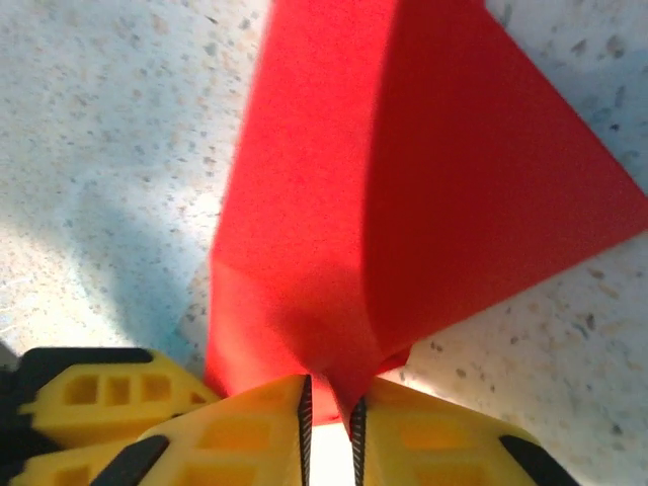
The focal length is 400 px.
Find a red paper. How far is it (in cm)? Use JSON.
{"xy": [417, 179], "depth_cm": 8.2}
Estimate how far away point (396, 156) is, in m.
0.08
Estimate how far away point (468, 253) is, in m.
0.08
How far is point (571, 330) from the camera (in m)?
0.07
